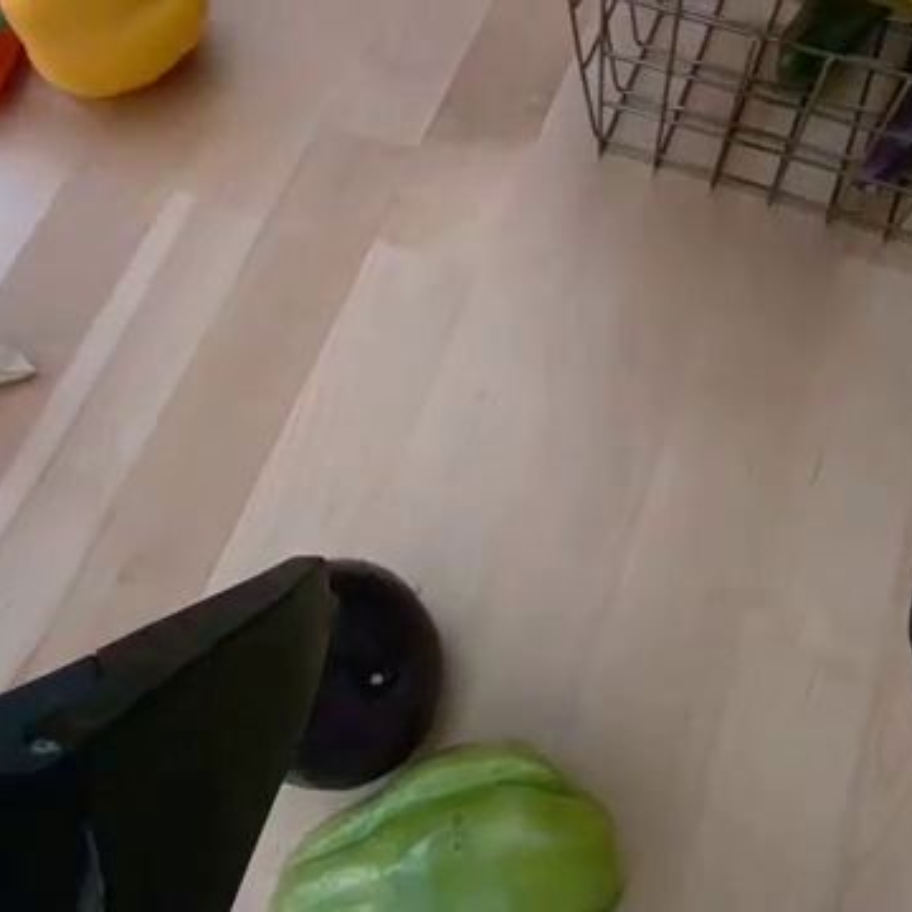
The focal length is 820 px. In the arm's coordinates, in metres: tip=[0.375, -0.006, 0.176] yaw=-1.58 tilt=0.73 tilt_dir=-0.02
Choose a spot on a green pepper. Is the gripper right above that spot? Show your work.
Green pepper: pixel (447, 832)
Spot straight below the gripper: (558, 719)
Error right in the image ≈ -0.032 m
Error up in the image ≈ -0.033 m
Image right, in the arm's axes = (cos(yaw), sin(yaw)) = (cos(-1.58), sin(-1.58)) = (-0.009, -1.000)
Image up, in the arm's axes = (-sin(yaw), cos(yaw)) = (1.000, -0.009)
Move = error right * image right + error up * image up = -0.032 * (-0.009, -1.000) + (-0.033) * (1.000, -0.009) = (-0.033, 0.032) m
Goal = tip + move = (0.375, -0.006) + (-0.033, 0.032) = (0.342, 0.026) m
Length of the move = sqrt((-0.033)^2 + 0.032^2) = 0.046 m
Lined up (within 0.02 m)? 0.046 >= 0.02, so no
